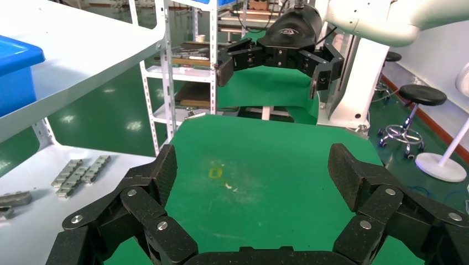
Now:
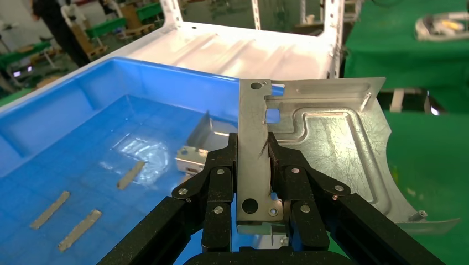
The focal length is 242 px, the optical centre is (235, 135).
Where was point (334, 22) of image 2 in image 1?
[166, 17]
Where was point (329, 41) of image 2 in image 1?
[160, 35]
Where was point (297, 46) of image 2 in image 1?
[130, 36]
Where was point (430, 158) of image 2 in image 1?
[252, 155]
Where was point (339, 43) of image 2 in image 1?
[169, 38]
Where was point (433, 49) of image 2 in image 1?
[285, 74]
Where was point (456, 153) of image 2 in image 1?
[273, 151]
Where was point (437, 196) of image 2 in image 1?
[247, 187]
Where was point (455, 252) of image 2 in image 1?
[245, 235]
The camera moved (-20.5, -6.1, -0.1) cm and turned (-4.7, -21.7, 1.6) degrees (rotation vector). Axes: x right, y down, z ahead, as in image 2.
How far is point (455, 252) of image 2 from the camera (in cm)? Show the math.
Match in image 1: (245, 235)
Lens distortion: small
Without the rotation = (245, 235) rotated by (4.7, 21.7, -1.6) degrees = (344, 219)
Shift in x = 344 - 455 = -111 px
Pixels from centre = 344 - 235 = 109 px
Depth = (focal length × move right - pixels from centre × move ahead) / shift = (242 × (-20.5) - 109 × (-0.1)) / (-111) = (-4961 - (-10.9)) / (-111) = -4950.1 / (-111) = 44.6 cm
